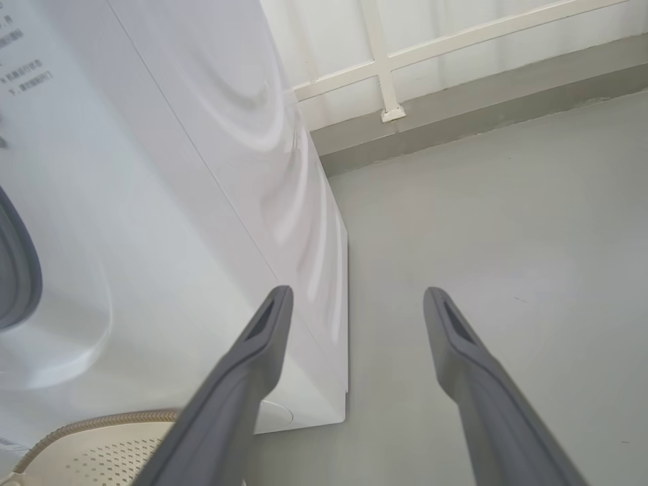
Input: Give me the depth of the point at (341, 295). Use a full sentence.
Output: The range from the camera to the point at (341, 295) is 57.0 centimeters.
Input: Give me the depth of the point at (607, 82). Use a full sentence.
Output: The range from the camera to the point at (607, 82) is 85.1 centimeters.
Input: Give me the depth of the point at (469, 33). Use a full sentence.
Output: The range from the camera to the point at (469, 33) is 94.1 centimeters.
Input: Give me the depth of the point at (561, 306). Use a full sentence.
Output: The range from the camera to the point at (561, 306) is 46.0 centimeters.
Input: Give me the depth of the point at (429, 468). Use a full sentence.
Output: The range from the camera to the point at (429, 468) is 36.1 centimeters.
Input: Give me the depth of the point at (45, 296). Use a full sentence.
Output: The range from the camera to the point at (45, 296) is 31.6 centimeters.
